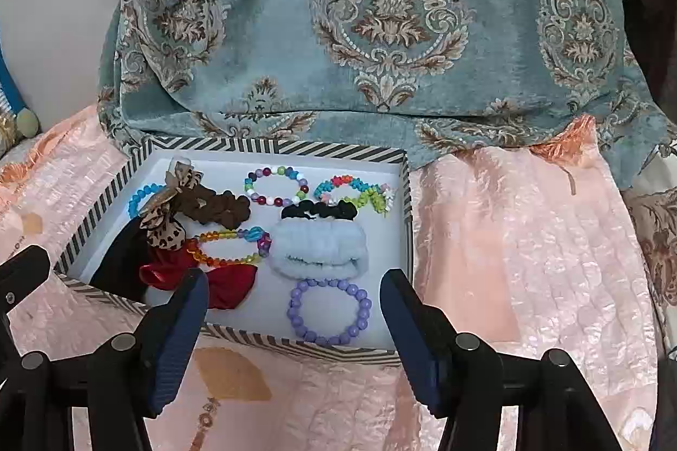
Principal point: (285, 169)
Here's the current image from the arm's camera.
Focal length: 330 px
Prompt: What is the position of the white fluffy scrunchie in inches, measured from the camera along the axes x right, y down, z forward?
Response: (1.0, 1.9, 10.5)

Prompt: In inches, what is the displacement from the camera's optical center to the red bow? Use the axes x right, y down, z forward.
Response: (-1.9, 3.1, 10.6)

